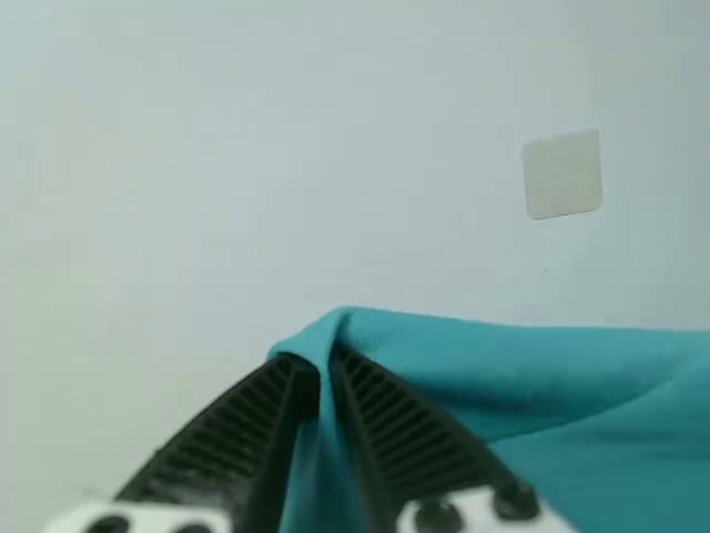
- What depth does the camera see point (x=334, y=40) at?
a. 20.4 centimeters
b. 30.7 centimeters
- b. 30.7 centimeters
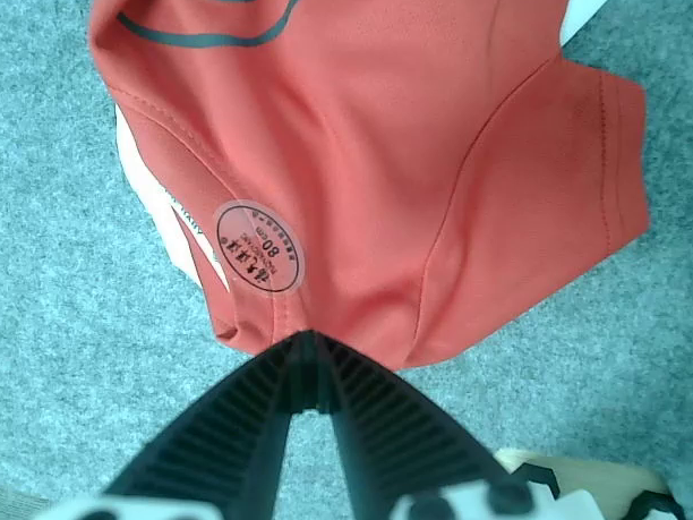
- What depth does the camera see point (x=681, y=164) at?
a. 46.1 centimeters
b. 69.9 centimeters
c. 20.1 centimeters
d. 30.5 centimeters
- c. 20.1 centimeters
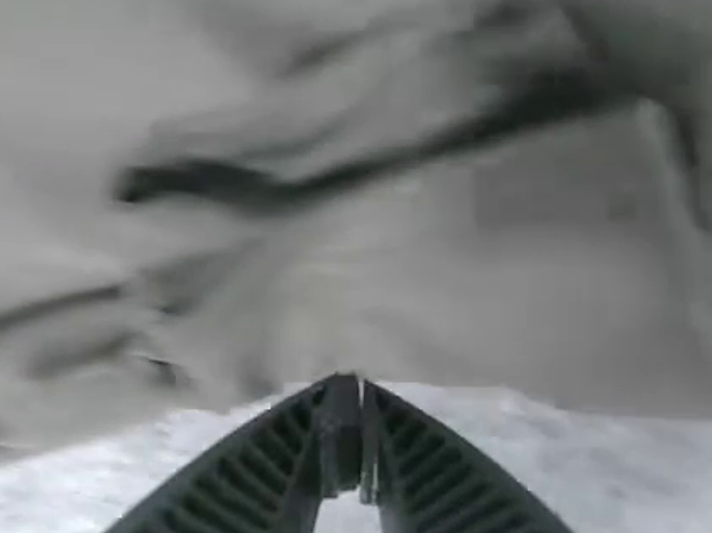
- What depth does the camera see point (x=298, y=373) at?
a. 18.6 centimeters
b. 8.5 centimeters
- a. 18.6 centimeters
